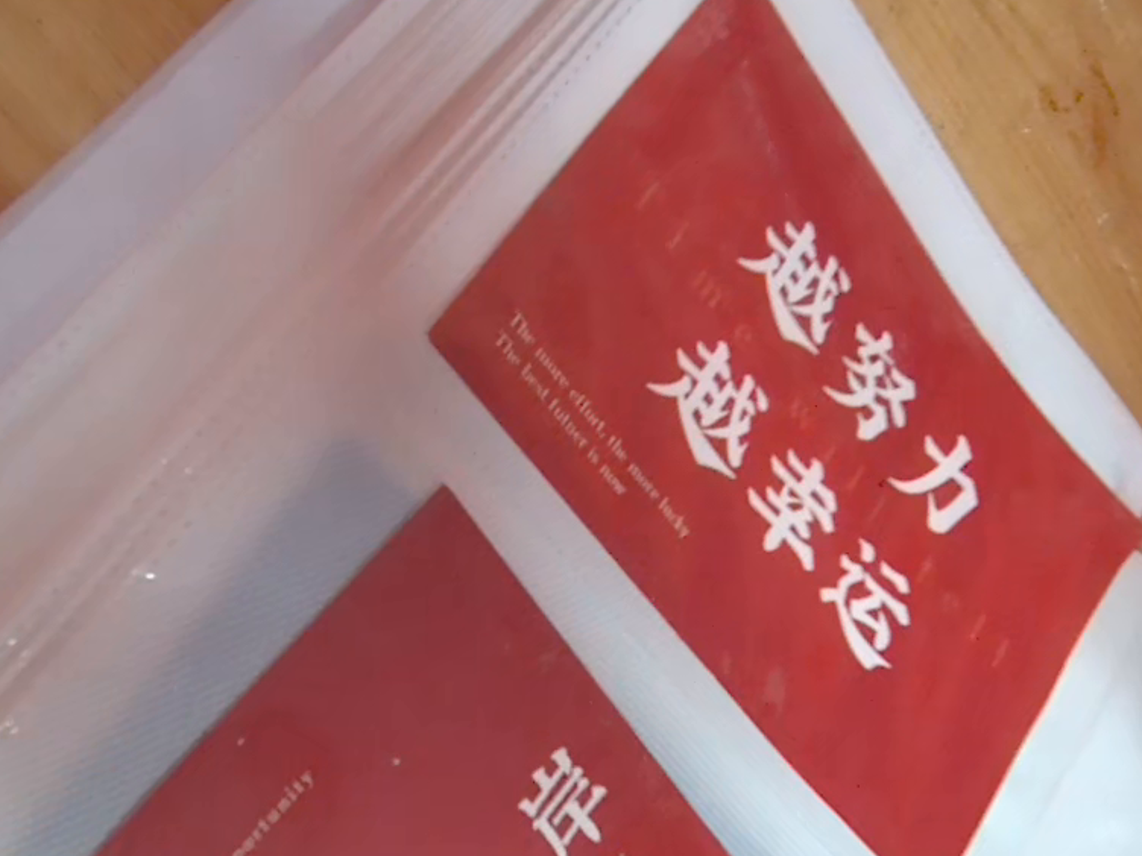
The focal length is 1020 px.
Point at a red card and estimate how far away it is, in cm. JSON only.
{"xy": [706, 334], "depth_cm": 19.1}
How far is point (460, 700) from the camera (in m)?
0.17
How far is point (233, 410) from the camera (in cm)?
16.1
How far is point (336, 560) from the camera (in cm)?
16.6
